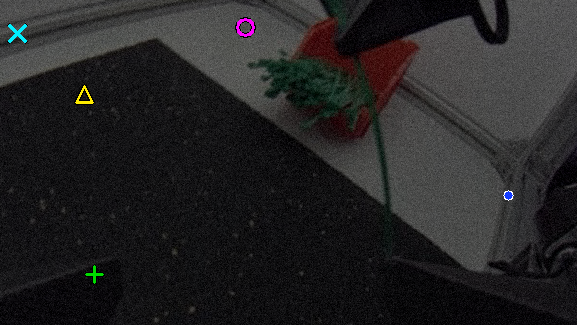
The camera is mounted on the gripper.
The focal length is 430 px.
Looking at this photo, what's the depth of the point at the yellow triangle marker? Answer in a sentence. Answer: The range from the camera to the point at the yellow triangle marker is 485 mm.
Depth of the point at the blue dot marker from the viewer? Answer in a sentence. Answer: The point at the blue dot marker has a depth from the camera of 685 mm.
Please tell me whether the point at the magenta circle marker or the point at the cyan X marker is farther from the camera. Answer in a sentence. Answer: Of the two, the point at the magenta circle marker and the point at the cyan X marker, the farther is the point at the magenta circle marker.
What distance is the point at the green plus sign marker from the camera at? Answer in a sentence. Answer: The point at the green plus sign marker appears at a camera distance of 91 mm.
